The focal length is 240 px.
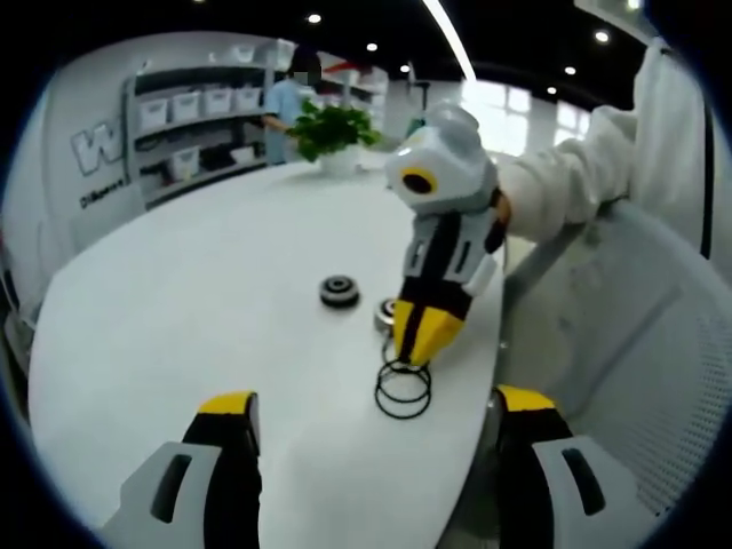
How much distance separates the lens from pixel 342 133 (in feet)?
2.374

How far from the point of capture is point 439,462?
0.419 feet

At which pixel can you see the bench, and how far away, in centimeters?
(173, 308), 23.4 centimeters

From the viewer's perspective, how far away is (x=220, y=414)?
2.83 inches

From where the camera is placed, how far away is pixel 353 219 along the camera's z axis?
0.476 meters

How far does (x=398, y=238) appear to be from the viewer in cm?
40.8

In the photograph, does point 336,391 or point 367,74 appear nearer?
point 336,391

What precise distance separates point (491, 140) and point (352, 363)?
5255mm

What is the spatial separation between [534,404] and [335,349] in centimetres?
16.8

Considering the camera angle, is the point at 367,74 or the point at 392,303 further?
the point at 367,74

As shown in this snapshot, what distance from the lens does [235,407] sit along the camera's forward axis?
8.0cm

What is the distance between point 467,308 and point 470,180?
0.091 meters

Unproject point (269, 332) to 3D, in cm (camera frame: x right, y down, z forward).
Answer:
(-10.1, 5.0, 22.2)

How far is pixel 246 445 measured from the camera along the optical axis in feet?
0.207

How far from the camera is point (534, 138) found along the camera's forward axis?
3.398 metres

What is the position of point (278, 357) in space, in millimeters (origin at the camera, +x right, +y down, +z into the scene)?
(-83, 67, 198)

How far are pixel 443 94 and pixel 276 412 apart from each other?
5.653 metres

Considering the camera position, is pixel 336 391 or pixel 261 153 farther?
pixel 261 153
